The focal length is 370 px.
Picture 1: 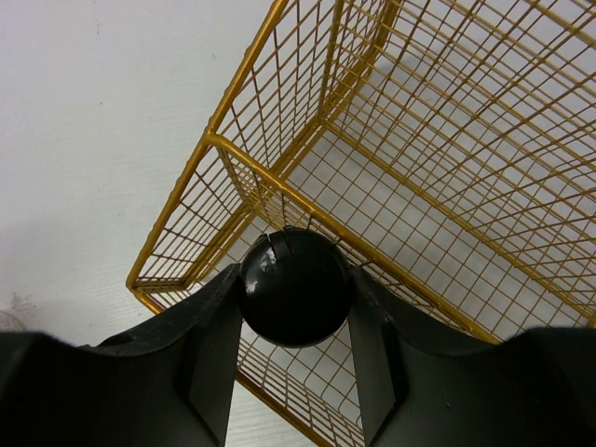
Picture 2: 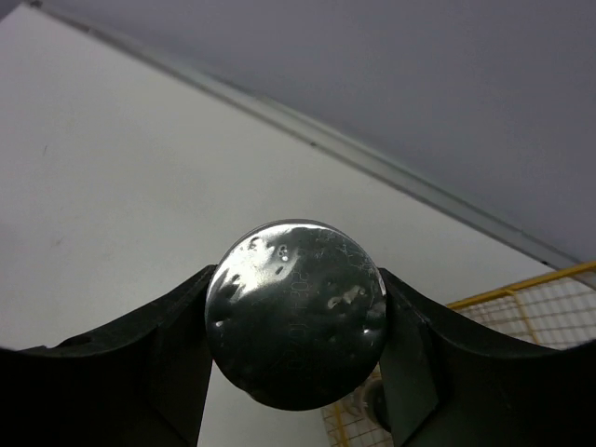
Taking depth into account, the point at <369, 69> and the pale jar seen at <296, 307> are 39.0 centimeters apart.
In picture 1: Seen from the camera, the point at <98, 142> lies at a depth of 29.3 centimeters.
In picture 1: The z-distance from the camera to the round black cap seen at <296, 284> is 13.2 centimeters.
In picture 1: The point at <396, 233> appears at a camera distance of 28.1 centimeters.
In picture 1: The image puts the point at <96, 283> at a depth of 27.5 centimeters.
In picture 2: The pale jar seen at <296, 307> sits 10.9 centimeters from the camera.
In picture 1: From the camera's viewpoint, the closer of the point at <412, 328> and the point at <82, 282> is the point at <412, 328>.
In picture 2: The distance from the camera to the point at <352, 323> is 11.0 centimeters.
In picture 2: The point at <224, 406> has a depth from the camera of 40.4 centimeters.
